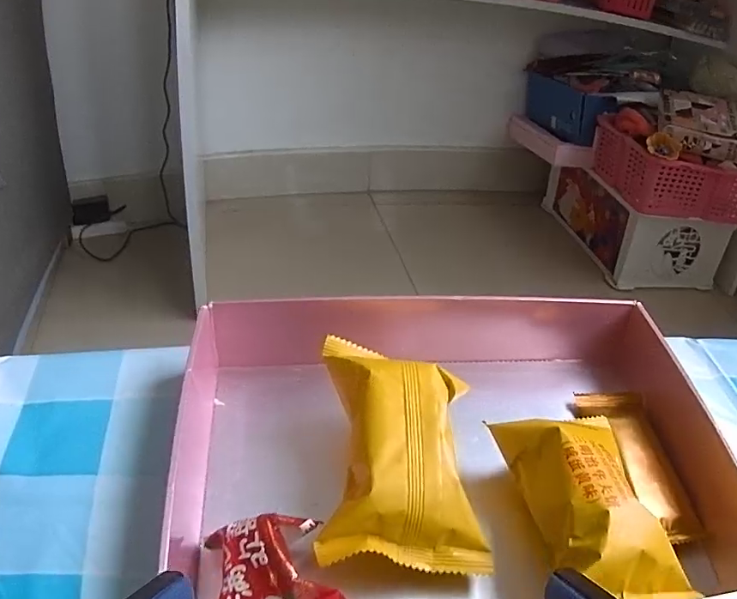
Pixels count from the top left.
| gold bar position in the image | (645, 468) |
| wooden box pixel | no wooden box in this image |
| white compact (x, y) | can't see any white compact |
| can see the red candy | yes |
| pink box in frame | yes |
| can see the printed yellow pack | yes |
